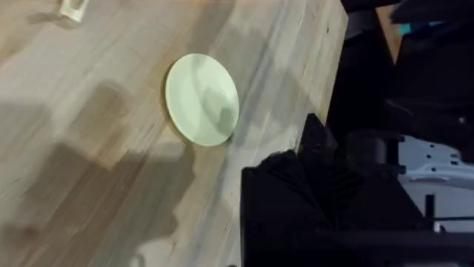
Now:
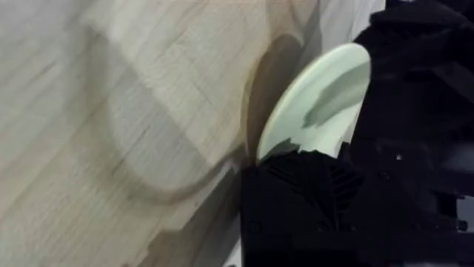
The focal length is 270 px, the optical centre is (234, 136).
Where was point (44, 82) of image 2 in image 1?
[33, 95]
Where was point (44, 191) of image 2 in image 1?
[41, 132]
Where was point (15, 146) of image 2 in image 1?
[28, 116]
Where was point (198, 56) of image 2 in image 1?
[106, 75]
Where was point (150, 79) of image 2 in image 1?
[79, 89]
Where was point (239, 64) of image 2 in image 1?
[139, 74]
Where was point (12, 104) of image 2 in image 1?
[24, 103]
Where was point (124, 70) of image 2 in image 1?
[65, 87]
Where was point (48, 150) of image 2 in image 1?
[39, 118]
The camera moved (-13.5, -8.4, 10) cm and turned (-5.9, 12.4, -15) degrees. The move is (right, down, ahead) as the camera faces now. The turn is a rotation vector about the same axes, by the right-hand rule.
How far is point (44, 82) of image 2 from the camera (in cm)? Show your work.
In image 1: (33, 95)
Lens distortion: small
Without the rotation = (33, 95) rotated by (5.9, -12.4, 15) degrees = (-59, -20)
Shift in x = -59 - 44 = -103 px
Pixels from centre = -59 - 234 = -293 px
Depth = (focal length · move right - pixels from centre · move ahead) / shift = (270 · (-13.5) - (-293) · 10) / (-103) = (-3645 - (-2930)) / (-103) = -715 / (-103) = 6.9 cm
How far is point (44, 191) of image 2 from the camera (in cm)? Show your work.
In image 1: (41, 132)
Lens distortion: small
Without the rotation = (41, 132) rotated by (5.9, -12.4, 15) degrees = (-56, 30)
Shift in y = 30 - 191 = -161 px
Pixels from centre = 30 - 136 = -106 px
Depth = (focal length · move down - pixels from centre · move ahead) / shift = (270 · (-8.4) - (-106) · 10) / (-161) = (-2268 - (-1060)) / (-161) = -1208 / (-161) = 7.5 cm
